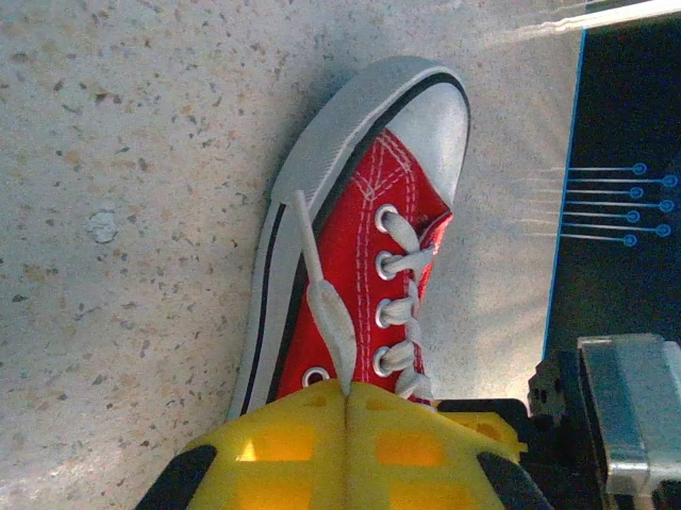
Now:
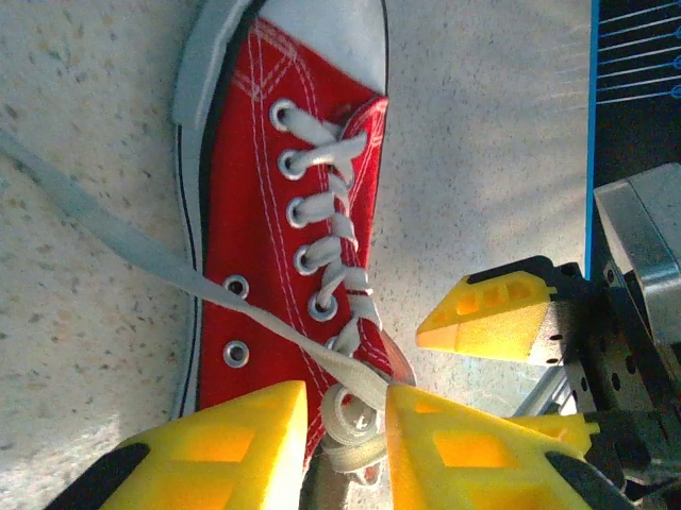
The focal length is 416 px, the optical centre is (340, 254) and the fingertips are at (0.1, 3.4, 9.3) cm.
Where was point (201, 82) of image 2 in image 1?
[321, 173]
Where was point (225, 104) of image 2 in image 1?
[340, 198]
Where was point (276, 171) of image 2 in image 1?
[372, 270]
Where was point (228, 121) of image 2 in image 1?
[339, 214]
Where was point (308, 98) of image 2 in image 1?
[407, 207]
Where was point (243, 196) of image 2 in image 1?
[339, 287]
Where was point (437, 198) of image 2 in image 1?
[445, 302]
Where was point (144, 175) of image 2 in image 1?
[231, 244]
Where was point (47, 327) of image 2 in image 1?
[107, 391]
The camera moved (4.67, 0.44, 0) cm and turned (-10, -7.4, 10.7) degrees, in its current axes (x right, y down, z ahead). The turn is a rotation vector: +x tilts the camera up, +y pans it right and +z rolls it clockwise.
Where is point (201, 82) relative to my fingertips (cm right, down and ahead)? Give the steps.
In image 1: (321, 173)
Lens distortion: small
Corrected for the turn = (321, 173) rotated by (10, 7.4, -10.7) degrees = (353, 95)
Shift in x = 353 − 201 = 152 px
Pixels from centre = 353 − 340 = 13 px
Depth = (focal length × move right − pixels from centre × move ahead) / shift = (416 × 4.67 − 13 × 0) / 152 = (1942.72 − 0) / 152 = 1942.72 / 152 = 12.8 cm
Right of the camera = (x − centre x) × depth / focal length = (201 − 340) × 12.8 / 416 = -4.3 cm
Down from the camera = (y − centre y) × depth / focal length = (82 − 254) × 12.8 / 416 = -5.3 cm
Offset = (right, down, depth) − fingertips = (-4.3, -5.3, 12.8) − (0.1, 3.4, 9.3) = (-4.4, -8.7, 3.5) cm
Between the fingers? no
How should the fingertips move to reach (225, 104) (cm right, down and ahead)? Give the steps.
In image 1: (340, 198)
Lens distortion: small
Corrected for the turn = (340, 198) rotated by (10, 7.4, -10.7) degrees = (377, 117)
Shift in x = 377 − 225 = 152 px
Pixels from centre = 377 − 340 = 37 px
Depth = (focal length × move right − pixels from centre × move ahead) / shift = (416 × 4.67 − 37 × 0) / 152 = (1942.72 − 0) / 152 = 1942.72 / 152 = 12.8 cm
Right of the camera = (x − centre x) × depth / focal length = (225 − 340) × 12.8 / 416 = -3.5 cm
Down from the camera = (y − centre y) × depth / focal length = (104 − 254) × 12.8 / 416 = -4.6 cm
Offset = (right, down, depth) − fingertips = (-3.5, -4.6, 12.8) − (0.1, 3.4, 9.3) = (-3.6, -8.0, 3.5) cm
Between the fingers? no
